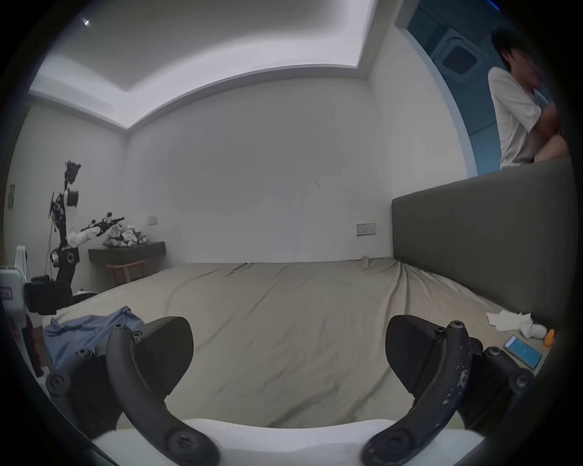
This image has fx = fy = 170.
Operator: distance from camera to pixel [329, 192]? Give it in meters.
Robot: 1.364 meters
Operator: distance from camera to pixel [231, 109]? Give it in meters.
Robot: 1.372 meters
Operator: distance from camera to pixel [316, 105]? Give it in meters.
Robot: 1.309 meters
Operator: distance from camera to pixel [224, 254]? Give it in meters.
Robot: 1.467 meters
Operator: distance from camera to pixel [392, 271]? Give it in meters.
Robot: 0.963 meters
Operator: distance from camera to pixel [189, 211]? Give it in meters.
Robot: 1.471 meters
